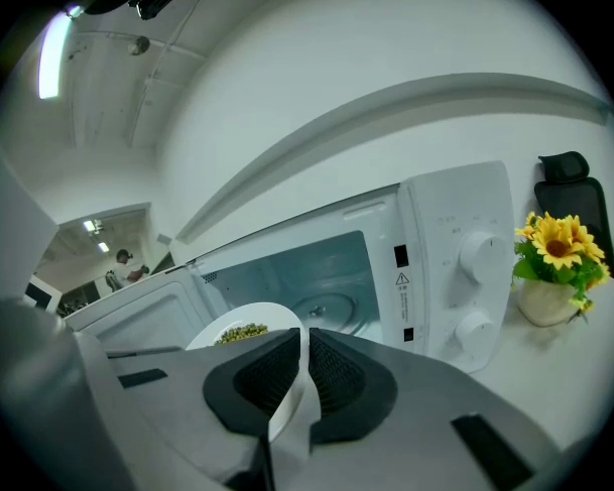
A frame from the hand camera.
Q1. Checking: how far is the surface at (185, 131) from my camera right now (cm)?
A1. 110.3cm.

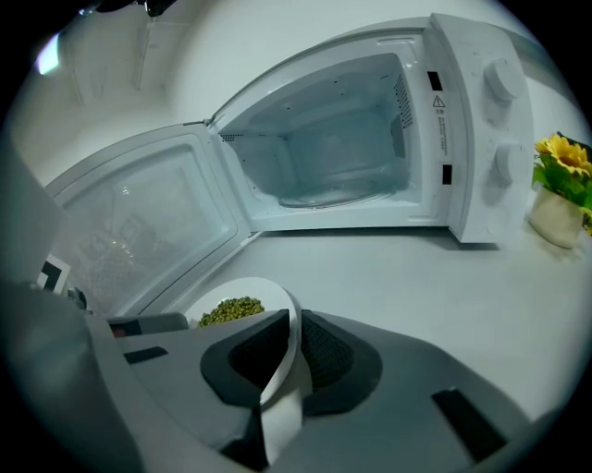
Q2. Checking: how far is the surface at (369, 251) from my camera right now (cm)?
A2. 17.2cm.

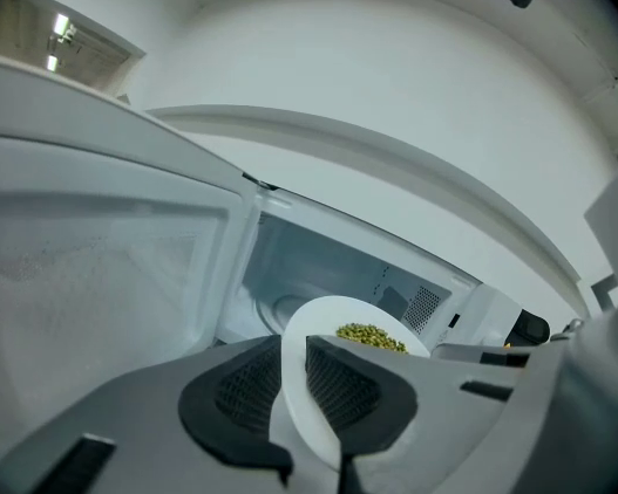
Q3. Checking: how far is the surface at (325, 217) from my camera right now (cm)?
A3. 20.0cm.

